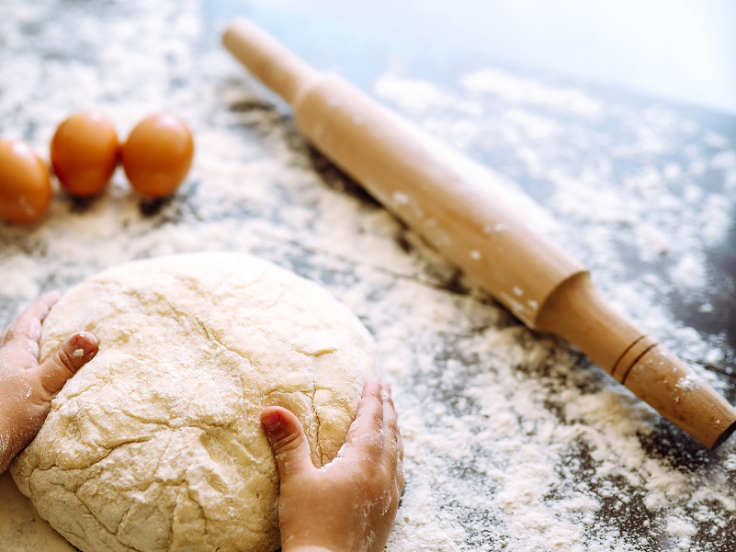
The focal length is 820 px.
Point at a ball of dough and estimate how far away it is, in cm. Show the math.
Pixel: (187, 410)
Endpoints: (77, 545), (298, 277)
Apparent span = sqrt((298 - 77)^2 + (545 - 277)^2) = 347 px
Physical span: about 16.6 cm
Distance from the camera = focal length * physical span / apparent span = 820 * 16.6 / 347 = 39.2 cm
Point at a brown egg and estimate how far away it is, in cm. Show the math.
Pixel: (84, 152)
Endpoints: (81, 196), (87, 110)
Apparent span = sqrt((87 - 81)^2 + (196 - 110)^2) = 86 px
Physical span: about 5.5 cm
Distance from the camera = focal length * physical span / apparent span = 820 * 5.5 / 86 = 52.4 cm
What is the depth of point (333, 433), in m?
0.39
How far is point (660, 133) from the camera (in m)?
0.61
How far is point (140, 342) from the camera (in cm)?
41.0
